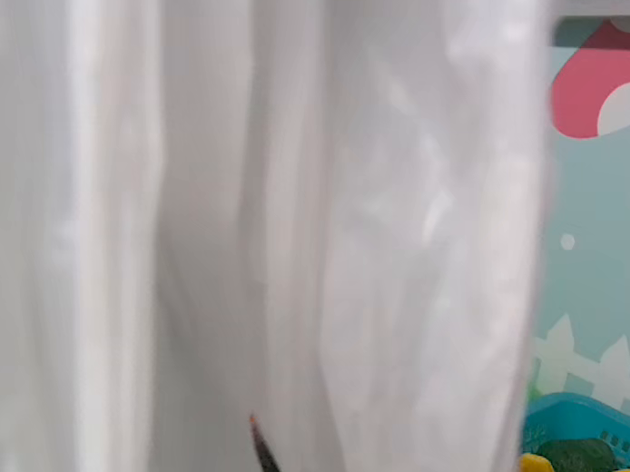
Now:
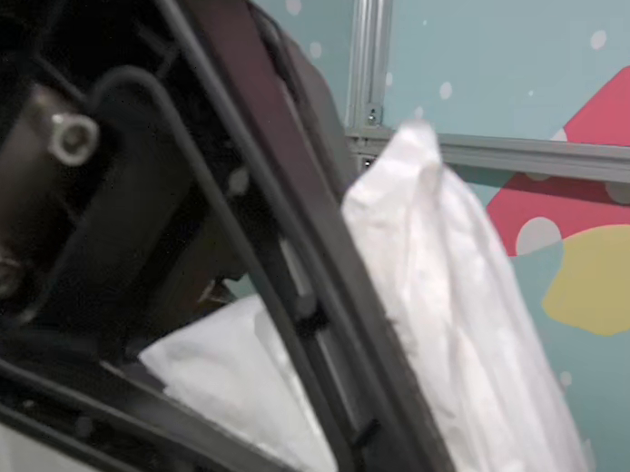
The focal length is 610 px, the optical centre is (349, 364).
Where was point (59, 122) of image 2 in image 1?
out of view
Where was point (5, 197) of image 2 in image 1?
out of view
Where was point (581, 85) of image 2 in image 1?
out of view
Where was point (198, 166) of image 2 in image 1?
moved
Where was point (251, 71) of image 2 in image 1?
out of view
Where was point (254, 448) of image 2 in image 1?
out of view
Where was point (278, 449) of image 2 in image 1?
out of view
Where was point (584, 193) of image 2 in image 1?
out of view
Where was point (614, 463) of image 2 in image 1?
out of view
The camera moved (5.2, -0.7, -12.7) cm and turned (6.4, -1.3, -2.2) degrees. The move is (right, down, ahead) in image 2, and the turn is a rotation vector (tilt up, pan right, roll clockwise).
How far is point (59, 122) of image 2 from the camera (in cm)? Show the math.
Match in image 1: out of view, so can't triangulate
Estimated depth ≈ 7.6 cm
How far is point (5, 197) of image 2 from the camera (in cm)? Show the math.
Match in image 1: out of view, so can't triangulate
Estimated depth ≈ 8.2 cm
